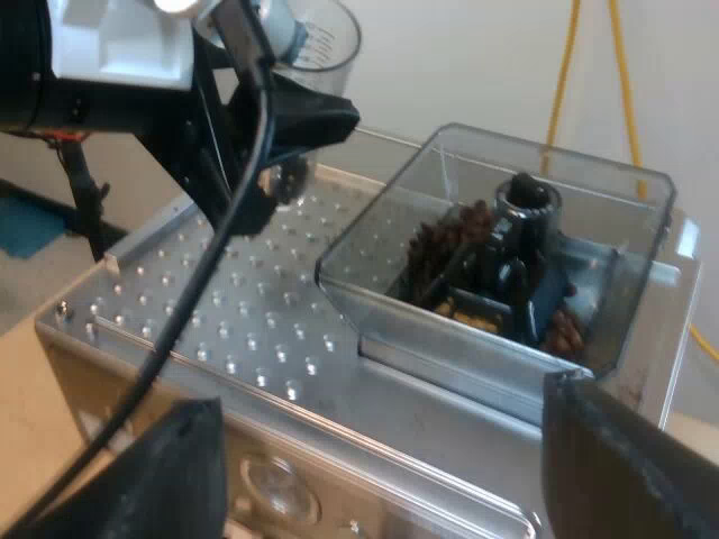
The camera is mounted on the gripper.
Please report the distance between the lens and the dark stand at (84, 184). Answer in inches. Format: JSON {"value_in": 51.6}
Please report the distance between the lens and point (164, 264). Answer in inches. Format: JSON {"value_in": 16.0}
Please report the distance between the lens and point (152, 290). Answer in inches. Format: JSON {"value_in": 15.3}
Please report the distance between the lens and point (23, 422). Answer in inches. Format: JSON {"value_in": 28.2}
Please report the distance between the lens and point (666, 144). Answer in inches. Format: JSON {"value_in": 41.5}
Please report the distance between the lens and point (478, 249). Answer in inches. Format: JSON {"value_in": 13.2}
